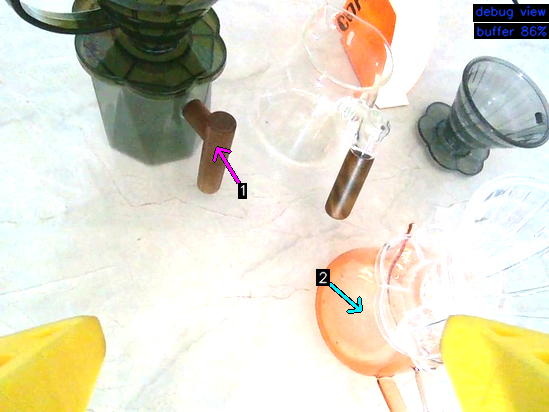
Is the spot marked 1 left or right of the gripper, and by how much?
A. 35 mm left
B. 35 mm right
A
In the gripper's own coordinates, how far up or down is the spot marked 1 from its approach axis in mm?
9 mm up
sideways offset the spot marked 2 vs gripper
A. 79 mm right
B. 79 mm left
A
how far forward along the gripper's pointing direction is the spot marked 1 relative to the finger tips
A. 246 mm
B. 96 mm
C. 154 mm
C
